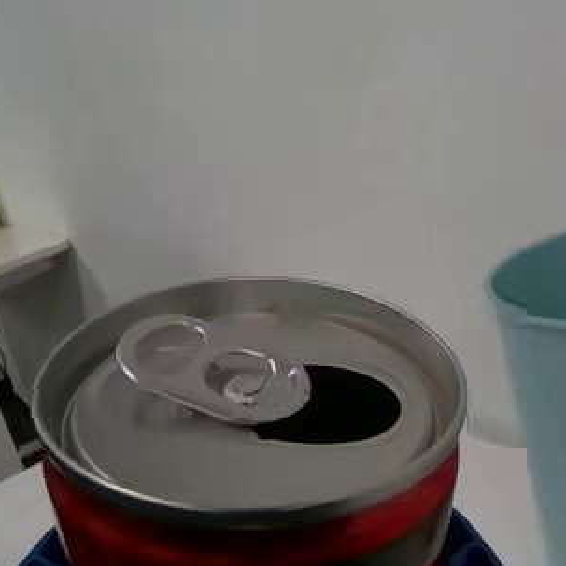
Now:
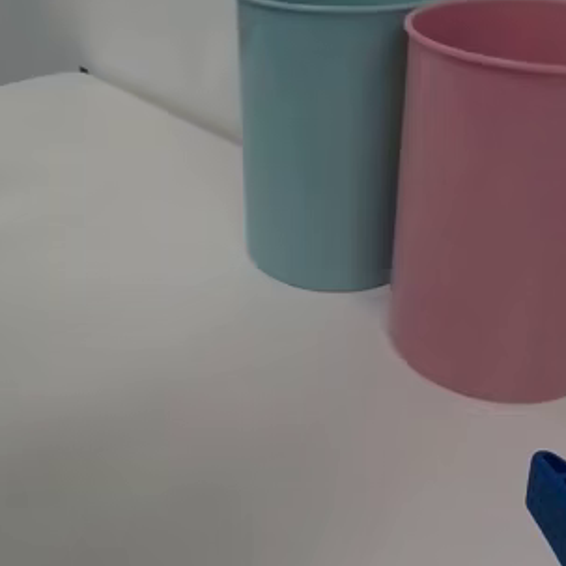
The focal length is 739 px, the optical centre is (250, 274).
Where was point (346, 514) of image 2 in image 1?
out of view
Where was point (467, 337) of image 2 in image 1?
out of view
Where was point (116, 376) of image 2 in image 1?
out of view
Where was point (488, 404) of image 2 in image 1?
out of view
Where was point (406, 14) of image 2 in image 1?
out of view
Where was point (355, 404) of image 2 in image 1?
out of view
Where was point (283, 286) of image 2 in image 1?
out of view
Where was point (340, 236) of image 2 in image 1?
out of view
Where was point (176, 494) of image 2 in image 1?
out of view
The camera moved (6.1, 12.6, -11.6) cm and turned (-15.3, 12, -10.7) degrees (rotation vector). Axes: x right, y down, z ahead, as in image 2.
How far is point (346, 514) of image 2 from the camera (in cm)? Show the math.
In image 1: out of view, so can't triangulate
Estimated depth ≈ 40.3 cm
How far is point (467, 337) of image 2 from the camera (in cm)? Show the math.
In image 1: out of view, so can't triangulate
Estimated depth ≈ 46.8 cm
